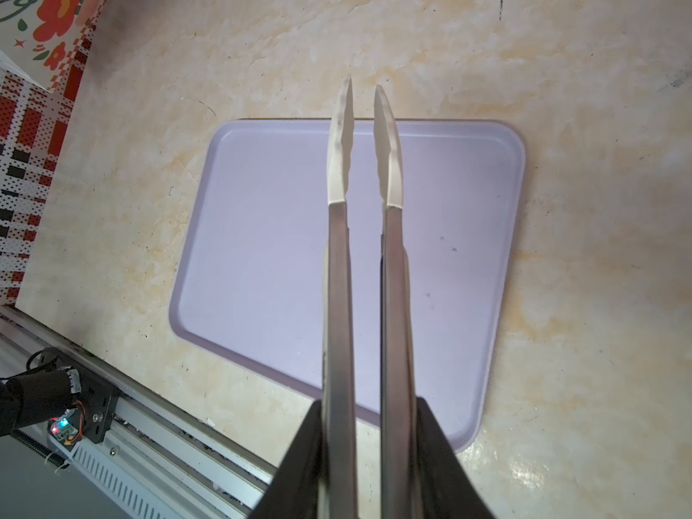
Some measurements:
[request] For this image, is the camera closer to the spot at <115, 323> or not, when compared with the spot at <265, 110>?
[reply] No
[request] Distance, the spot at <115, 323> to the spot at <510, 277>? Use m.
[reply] 0.533 m
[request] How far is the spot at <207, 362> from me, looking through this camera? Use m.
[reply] 0.369 m
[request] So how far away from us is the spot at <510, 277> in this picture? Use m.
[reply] 0.238 m
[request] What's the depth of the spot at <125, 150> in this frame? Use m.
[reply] 0.505 m
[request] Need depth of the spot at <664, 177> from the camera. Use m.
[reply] 0.202 m
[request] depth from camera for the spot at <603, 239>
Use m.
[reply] 0.213 m
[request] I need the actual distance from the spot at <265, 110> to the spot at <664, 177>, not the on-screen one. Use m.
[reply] 0.407 m
